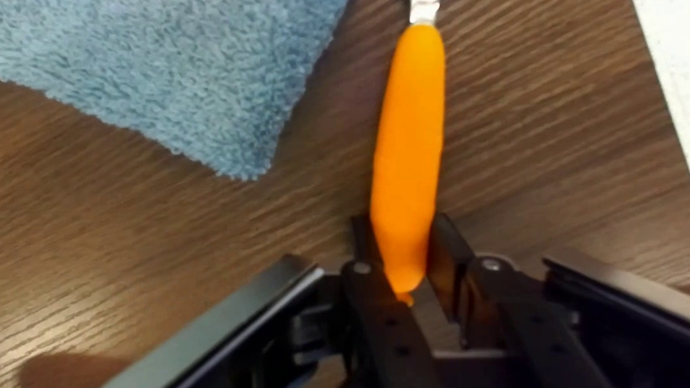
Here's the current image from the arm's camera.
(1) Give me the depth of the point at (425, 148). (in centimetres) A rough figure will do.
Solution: 15 centimetres
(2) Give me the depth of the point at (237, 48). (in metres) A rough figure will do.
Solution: 0.13 metres
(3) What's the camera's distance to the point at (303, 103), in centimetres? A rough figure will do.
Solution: 16 centimetres
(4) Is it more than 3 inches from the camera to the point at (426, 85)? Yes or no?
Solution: yes
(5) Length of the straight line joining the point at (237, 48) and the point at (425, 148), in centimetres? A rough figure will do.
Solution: 7 centimetres
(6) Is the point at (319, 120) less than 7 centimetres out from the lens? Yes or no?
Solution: no
